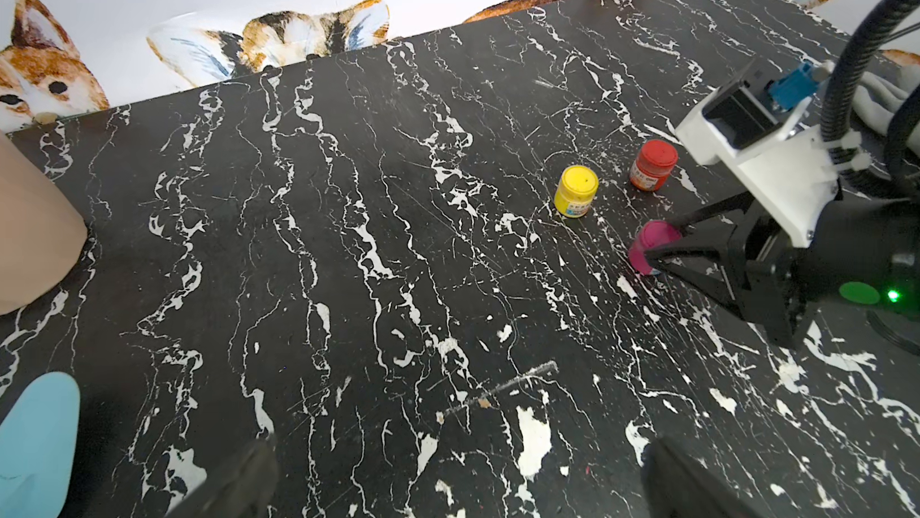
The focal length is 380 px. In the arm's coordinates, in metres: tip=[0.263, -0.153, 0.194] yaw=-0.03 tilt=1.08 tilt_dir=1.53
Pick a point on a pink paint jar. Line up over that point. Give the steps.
Pink paint jar: at (656, 233)
Spot straight below the gripper: (455, 501)
Gap right in the image ≈ 0.160 m
Gap up in the image ≈ 0.169 m
Image right, in the arm's axes = (cos(yaw), sin(yaw)) = (cos(-0.03), sin(-0.03)) = (1.000, -0.030)
Image up, in the arm's axes = (-sin(yaw), cos(yaw)) = (0.030, 1.000)
Move = gap right × image right + gap up × image up = 0.160 × (1.000, -0.030) + 0.169 × (0.030, 1.000) = (0.165, 0.164) m
Goal = tip + move = (0.263, -0.153) + (0.165, 0.164) = (0.428, 0.011) m
Length of the move = √(0.165² + 0.164²) = 0.233 m
Lined up before moving (within 0.02 m)? 0.233 ≥ 0.02, so no
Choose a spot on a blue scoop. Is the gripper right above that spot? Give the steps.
Blue scoop: at (20, 483)
Spot straight below the gripper: (455, 501)
Gap right in the image ≈ -0.273 m
Gap up in the image ≈ 0.008 m
Image right, in the arm's axes = (cos(yaw), sin(yaw)) = (cos(-0.03), sin(-0.03)) = (1.000, -0.030)
Image up, in the arm's axes = (-sin(yaw), cos(yaw)) = (0.030, 1.000)
Move = gap right × image right + gap up × image up = -0.273 × (1.000, -0.030) + 0.008 × (0.030, 1.000) = (-0.273, 0.016) m
Goal = tip + move = (0.263, -0.153) + (-0.273, 0.016) = (-0.010, -0.137) m
Length of the move = √((-0.273)² + 0.016²) = 0.273 m
Lined up (within 0.02 m)? 0.273 ≥ 0.02, so no
